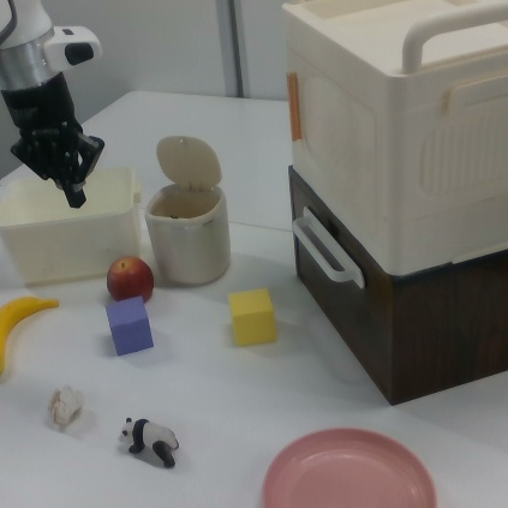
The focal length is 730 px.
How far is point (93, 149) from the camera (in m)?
0.87
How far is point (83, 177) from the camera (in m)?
0.90
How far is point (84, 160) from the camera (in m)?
0.88
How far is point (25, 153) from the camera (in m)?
0.91
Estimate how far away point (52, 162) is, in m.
0.90
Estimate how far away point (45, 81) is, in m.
0.83
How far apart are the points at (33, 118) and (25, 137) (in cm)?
6.4
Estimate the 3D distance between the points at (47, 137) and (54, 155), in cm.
2.3
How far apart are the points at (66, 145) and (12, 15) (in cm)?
17.9
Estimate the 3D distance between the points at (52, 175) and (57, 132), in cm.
6.9
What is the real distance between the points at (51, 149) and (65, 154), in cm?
1.8
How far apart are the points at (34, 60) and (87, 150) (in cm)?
12.3
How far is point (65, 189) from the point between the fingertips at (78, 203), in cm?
3.2
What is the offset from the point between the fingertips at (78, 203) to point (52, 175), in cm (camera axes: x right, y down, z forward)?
-2.7, -3.2, -3.3
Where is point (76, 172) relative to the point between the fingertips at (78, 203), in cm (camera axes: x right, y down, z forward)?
0.5, -3.6, -4.3
